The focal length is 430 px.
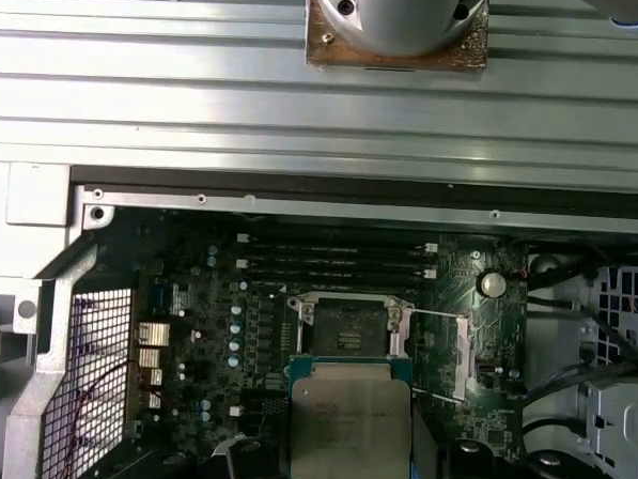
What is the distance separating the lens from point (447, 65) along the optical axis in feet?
1.21

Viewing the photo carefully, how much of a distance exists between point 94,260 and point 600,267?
14.57 inches

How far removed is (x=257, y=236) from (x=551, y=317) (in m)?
0.26

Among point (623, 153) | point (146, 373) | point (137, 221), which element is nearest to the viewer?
point (137, 221)

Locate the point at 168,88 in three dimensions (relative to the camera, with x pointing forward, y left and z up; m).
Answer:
(0.382, 0.135, 0.135)

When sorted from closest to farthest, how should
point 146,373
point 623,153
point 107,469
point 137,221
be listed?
point 137,221 < point 107,469 < point 146,373 < point 623,153

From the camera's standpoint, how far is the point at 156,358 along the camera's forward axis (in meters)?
0.32

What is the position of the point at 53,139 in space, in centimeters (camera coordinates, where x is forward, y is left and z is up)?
(38.2, 23.8, 9.0)

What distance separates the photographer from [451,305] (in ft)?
1.12

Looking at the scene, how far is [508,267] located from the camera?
341mm

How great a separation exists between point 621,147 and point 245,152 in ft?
1.09

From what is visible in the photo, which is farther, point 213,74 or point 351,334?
point 213,74

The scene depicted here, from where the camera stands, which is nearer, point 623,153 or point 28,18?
point 623,153

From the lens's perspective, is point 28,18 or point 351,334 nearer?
point 351,334

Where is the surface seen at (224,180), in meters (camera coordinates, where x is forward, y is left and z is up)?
(0.200, 0.044, 0.028)

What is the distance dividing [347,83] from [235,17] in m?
0.12

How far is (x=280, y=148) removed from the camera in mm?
375

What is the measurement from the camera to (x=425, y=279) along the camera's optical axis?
0.34m

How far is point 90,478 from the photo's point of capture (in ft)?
0.86

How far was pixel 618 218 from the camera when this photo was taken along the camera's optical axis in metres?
0.19

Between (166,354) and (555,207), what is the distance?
0.29 meters

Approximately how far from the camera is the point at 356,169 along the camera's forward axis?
1.222ft

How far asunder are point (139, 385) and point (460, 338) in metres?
0.24
